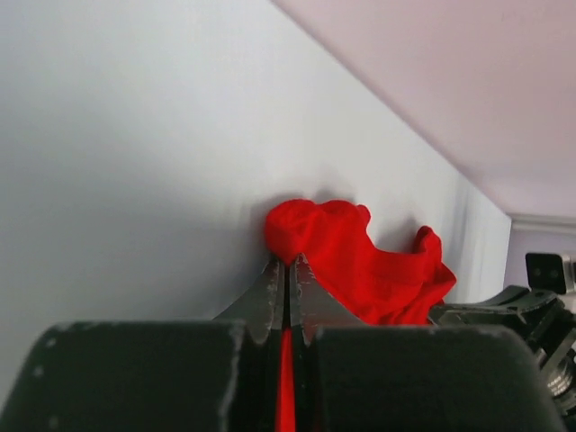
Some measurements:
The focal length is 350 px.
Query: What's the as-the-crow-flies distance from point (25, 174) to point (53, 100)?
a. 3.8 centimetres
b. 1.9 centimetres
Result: b. 1.9 centimetres
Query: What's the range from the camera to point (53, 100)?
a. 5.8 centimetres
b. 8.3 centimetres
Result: b. 8.3 centimetres
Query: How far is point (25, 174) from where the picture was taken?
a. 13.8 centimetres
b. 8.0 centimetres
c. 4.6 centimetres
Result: b. 8.0 centimetres
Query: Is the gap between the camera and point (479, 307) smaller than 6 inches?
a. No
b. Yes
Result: a. No
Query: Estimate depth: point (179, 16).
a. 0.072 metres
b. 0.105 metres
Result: b. 0.105 metres
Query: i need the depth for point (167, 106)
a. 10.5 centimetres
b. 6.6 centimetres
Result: a. 10.5 centimetres
